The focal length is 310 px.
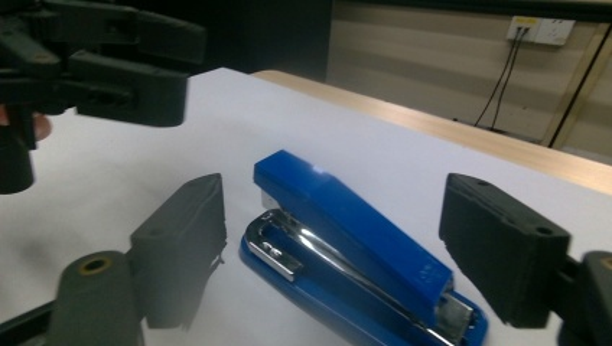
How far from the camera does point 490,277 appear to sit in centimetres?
7.5

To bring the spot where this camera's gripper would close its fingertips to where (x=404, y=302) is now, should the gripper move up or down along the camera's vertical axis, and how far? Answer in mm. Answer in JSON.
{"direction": "down", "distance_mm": 49}

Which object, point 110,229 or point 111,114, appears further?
point 110,229

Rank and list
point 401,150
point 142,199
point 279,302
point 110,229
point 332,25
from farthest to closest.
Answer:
point 332,25, point 401,150, point 142,199, point 110,229, point 279,302

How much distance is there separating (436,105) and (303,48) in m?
0.628

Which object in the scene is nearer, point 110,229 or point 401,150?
point 110,229

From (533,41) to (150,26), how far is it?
4.167ft

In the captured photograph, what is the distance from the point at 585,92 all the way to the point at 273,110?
1.203 meters

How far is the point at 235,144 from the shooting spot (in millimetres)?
307

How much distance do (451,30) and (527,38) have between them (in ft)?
0.830

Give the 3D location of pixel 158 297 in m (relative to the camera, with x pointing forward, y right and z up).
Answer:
(0.067, -0.032, -0.027)

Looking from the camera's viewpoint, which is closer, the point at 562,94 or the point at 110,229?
the point at 110,229

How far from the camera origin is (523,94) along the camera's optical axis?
1.144 metres

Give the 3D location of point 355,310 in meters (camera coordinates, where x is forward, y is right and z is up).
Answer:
(0.150, 0.024, -0.066)

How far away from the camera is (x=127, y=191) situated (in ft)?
0.808

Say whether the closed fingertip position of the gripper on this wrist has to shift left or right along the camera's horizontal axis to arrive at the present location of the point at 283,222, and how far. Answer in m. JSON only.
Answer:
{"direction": "left", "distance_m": 0.021}

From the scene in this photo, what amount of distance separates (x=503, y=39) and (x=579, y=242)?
45.75 inches

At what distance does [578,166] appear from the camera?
0.310 m

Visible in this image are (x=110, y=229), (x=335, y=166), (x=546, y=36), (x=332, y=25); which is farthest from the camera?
(x=332, y=25)

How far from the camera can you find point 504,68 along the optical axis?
3.718 feet

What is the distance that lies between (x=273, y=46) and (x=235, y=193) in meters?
0.844

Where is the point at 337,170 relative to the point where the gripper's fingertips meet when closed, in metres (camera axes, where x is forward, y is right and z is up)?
(0.155, 0.018, 0.008)

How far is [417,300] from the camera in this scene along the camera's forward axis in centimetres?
13.0

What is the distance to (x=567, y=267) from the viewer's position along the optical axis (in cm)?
6.4

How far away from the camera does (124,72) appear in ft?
0.375

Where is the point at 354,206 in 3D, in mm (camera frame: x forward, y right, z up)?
(152, 24, -17)

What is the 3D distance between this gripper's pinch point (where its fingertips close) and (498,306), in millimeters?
59
